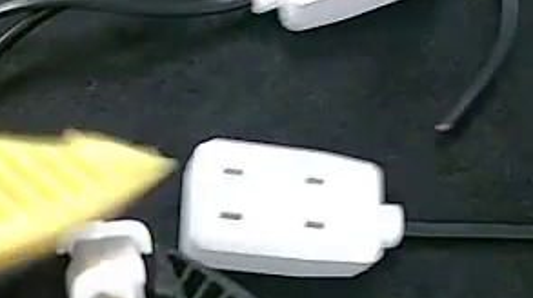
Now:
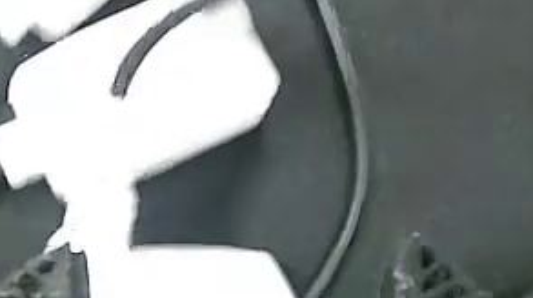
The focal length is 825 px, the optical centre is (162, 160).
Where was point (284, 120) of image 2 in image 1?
out of view
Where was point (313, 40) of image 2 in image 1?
out of view
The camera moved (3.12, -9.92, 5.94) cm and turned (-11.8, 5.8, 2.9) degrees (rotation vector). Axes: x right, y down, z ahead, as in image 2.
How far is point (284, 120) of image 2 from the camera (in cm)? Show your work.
In image 1: out of view, so can't triangulate
Estimated depth ~ 18.5 cm
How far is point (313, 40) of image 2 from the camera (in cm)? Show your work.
In image 1: out of view, so can't triangulate
Estimated depth ~ 18.9 cm
